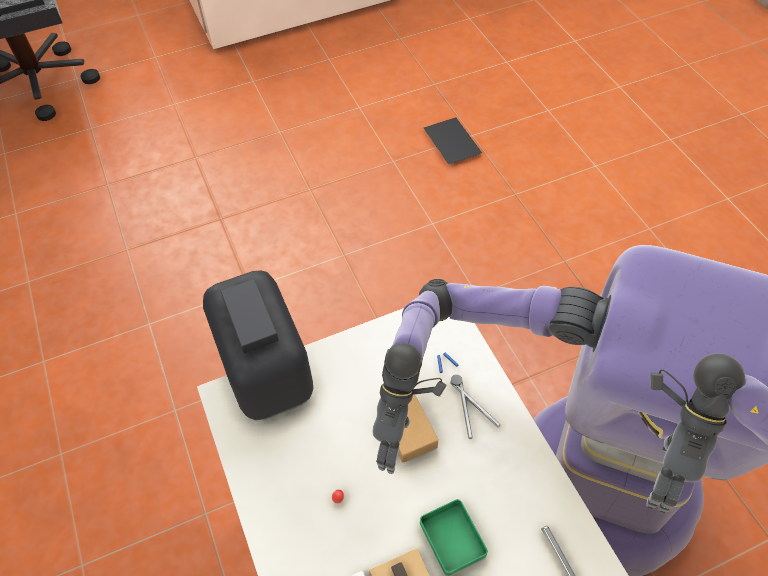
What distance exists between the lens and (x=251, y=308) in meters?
1.605

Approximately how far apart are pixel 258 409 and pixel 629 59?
288.3 cm

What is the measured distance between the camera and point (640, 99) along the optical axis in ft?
11.403

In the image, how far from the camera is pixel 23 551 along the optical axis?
230.7 cm

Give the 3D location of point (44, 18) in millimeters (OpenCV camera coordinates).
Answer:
(-1468, -1165, 3158)

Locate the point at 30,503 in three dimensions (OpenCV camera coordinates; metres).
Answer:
(-1.160, 0.707, 2.397)

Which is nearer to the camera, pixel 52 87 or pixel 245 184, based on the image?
pixel 245 184

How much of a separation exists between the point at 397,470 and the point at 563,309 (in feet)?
1.709

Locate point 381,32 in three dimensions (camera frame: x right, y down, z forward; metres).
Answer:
(-0.013, -1.337, 3.822)

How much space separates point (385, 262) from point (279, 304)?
131.3 cm

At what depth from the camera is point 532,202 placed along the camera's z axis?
10.209 feet

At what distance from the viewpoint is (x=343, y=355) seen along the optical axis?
181.9 centimetres

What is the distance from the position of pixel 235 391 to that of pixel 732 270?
1.060 meters

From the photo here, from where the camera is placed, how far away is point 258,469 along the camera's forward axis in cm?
165.1

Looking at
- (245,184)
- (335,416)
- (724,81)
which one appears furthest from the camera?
(724,81)

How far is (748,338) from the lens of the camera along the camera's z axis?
139.8cm

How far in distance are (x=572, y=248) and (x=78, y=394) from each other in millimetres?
1970

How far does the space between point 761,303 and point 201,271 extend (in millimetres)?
2112

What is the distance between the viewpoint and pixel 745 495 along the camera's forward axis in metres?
2.360

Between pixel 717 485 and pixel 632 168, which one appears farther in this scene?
pixel 632 168

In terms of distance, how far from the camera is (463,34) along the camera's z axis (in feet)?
12.458

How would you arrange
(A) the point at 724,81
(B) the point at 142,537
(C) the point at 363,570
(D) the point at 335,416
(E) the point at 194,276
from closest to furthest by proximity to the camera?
(C) the point at 363,570 < (D) the point at 335,416 < (B) the point at 142,537 < (E) the point at 194,276 < (A) the point at 724,81

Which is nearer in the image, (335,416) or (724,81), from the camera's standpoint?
(335,416)
